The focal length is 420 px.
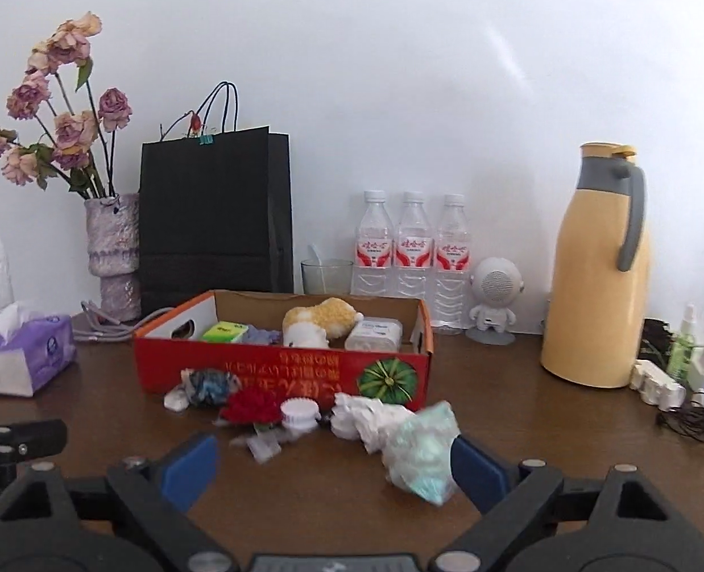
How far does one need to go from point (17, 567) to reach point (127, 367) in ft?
1.755

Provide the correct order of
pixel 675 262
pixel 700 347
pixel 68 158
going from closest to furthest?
pixel 700 347 → pixel 68 158 → pixel 675 262

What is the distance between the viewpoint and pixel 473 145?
64.8 cm

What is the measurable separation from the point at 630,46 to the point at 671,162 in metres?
0.223

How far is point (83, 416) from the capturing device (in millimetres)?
371

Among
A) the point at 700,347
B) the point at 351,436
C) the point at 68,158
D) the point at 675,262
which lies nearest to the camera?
the point at 351,436

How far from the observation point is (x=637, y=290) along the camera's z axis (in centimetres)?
43.6

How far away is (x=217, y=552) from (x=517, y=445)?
36.0 centimetres

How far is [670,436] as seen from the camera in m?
0.340

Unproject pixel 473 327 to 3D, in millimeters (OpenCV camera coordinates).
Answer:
(198, 64, 666)

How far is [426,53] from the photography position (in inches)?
24.71

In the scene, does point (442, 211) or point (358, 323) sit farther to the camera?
point (442, 211)

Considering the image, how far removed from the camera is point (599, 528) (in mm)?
55

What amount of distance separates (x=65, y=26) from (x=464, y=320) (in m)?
0.770

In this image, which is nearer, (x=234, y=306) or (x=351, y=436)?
(x=351, y=436)

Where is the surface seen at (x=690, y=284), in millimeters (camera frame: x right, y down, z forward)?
(642, -28, 615)

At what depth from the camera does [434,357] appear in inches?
22.45

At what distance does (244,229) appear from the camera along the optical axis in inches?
24.46

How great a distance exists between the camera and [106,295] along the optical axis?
0.697 m

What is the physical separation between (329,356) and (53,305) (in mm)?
846

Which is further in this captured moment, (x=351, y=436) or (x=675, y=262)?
(x=675, y=262)

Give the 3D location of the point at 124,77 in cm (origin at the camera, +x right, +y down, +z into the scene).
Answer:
(-46.1, -45.2, 71.3)

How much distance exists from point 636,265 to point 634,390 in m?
0.165
